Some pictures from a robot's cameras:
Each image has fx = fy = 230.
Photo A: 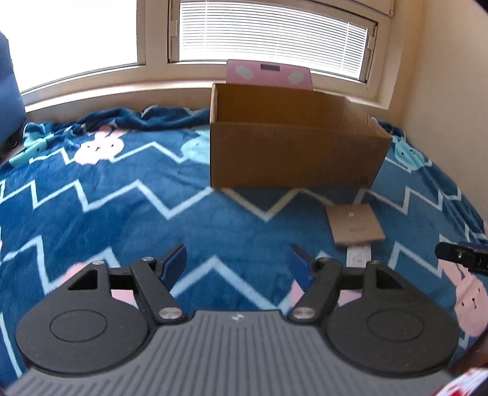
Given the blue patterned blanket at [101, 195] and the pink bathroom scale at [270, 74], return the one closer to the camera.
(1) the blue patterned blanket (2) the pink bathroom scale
1
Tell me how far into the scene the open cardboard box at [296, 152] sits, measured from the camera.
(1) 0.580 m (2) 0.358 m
2
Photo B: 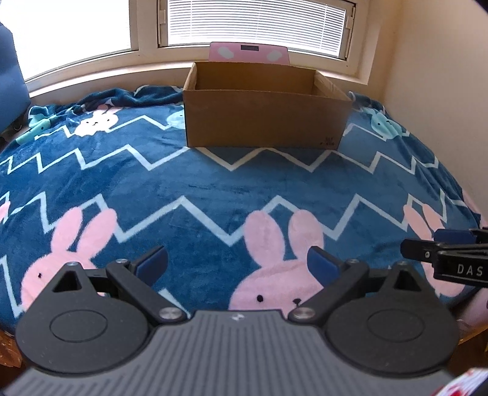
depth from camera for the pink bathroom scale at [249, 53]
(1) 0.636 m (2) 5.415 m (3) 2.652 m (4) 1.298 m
1
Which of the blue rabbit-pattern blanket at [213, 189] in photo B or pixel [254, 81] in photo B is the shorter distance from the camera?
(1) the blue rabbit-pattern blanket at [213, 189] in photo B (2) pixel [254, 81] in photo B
1
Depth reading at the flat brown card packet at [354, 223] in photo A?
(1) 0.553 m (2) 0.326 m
2
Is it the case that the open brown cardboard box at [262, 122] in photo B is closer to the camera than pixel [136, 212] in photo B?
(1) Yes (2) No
2
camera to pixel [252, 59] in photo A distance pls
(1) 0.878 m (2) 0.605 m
2
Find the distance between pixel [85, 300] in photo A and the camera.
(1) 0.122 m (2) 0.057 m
2
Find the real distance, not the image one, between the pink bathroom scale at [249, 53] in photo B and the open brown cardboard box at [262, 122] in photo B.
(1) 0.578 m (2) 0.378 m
2
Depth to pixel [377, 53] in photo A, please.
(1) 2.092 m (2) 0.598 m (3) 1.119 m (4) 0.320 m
2
